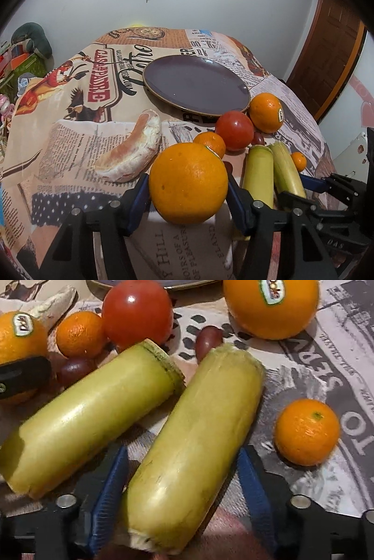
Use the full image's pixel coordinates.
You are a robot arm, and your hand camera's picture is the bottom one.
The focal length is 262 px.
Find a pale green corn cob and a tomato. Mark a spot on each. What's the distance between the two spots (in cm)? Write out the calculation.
Pale green corn cob: pixel (193, 451), depth: about 10.1 cm
Tomato: pixel (137, 312), depth: about 14.7 cm
Difference across the image: about 7.6 cm
Depth difference = 14.7 - 10.1 = 4.6 cm
Straight-line distance = sqrt(difference across the image^2 + depth difference^2) = sqrt(7.6^2 + 4.6^2) = 8.9 cm
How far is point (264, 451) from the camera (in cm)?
12.9
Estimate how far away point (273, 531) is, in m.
0.066
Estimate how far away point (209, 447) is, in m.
0.103
